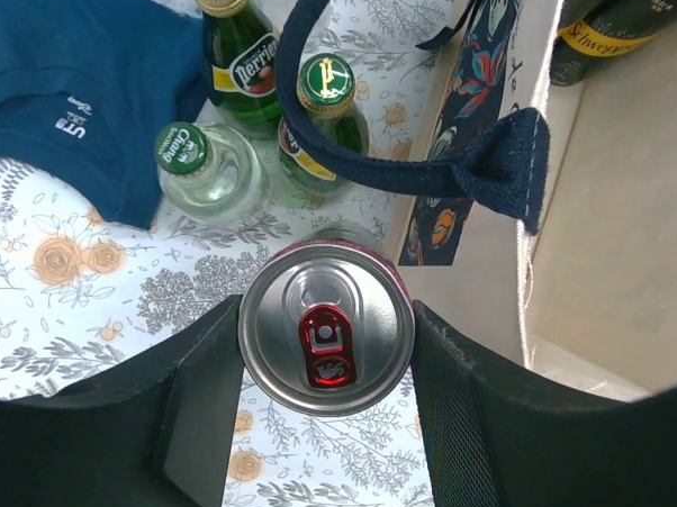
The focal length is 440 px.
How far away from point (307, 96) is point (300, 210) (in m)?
0.188

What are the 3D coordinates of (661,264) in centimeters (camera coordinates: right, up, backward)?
(20.5, -0.7, -28.0)

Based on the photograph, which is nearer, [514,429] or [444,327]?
[514,429]

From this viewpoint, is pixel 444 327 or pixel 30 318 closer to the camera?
pixel 444 327

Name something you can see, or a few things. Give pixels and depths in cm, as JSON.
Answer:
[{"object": "can", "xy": [325, 319], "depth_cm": 12.4}, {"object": "blue shirt", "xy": [79, 94], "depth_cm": 36.3}]

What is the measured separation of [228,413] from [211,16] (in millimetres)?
201

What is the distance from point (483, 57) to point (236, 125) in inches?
7.18

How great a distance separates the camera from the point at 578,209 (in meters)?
0.369

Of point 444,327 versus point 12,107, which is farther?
point 12,107

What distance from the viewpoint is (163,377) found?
0.264ft

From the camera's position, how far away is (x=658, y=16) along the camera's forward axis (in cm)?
28.0

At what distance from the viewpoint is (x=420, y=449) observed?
391 millimetres

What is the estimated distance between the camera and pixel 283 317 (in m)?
0.125

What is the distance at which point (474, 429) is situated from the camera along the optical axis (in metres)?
0.078

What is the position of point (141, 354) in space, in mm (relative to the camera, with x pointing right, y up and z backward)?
(-43, -22, -95)

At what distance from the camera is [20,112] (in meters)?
0.359

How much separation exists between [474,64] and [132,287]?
1.053ft

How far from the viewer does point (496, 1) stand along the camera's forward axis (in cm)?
27.3
